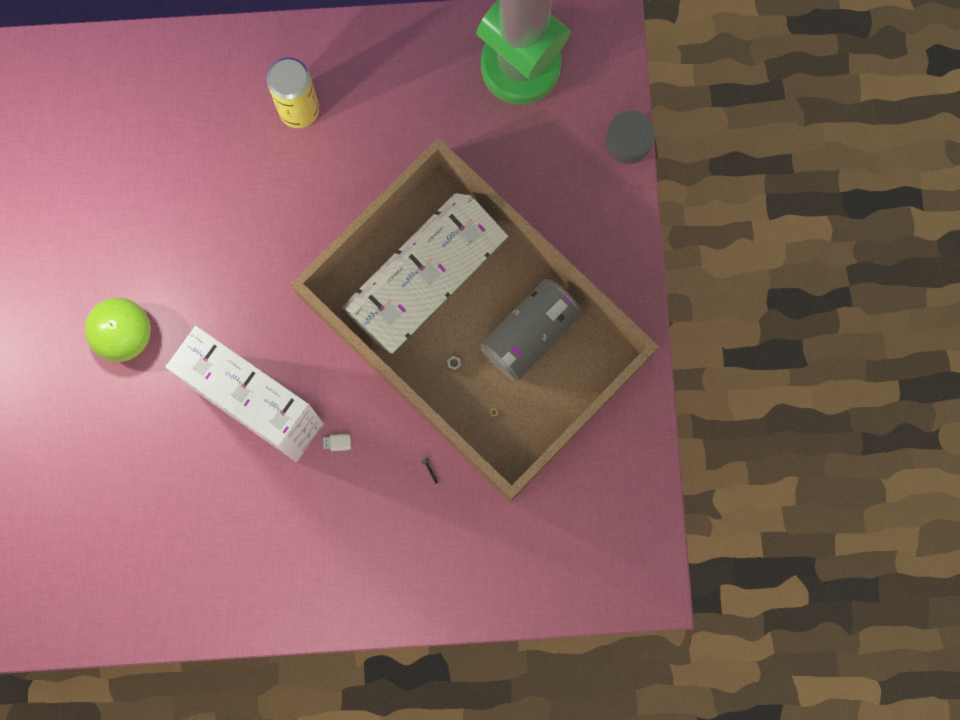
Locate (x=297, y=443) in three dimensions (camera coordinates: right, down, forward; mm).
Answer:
(-220, 101, 2073)

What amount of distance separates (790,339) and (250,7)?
3.395ft

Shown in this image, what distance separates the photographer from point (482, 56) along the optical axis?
2.21 metres

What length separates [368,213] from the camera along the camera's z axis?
6.997 feet

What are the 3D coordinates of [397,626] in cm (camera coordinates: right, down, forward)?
(-10.2, 33.1, 213.1)

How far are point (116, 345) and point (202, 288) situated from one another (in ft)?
0.47

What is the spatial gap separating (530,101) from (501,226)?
16.7cm

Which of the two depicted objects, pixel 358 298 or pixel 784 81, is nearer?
pixel 358 298

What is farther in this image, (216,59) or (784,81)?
(784,81)

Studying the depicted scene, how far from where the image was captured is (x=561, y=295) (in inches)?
83.62

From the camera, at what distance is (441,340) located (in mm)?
2182

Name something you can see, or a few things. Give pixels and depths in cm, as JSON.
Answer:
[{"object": "plug", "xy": [337, 442], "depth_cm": 215.6}]

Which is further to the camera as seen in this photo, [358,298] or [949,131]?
[949,131]

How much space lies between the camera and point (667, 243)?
2885 millimetres

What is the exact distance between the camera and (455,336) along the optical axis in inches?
85.93

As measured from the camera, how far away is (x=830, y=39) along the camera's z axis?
294.0cm

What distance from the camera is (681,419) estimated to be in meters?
2.84

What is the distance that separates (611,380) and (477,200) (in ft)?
0.95
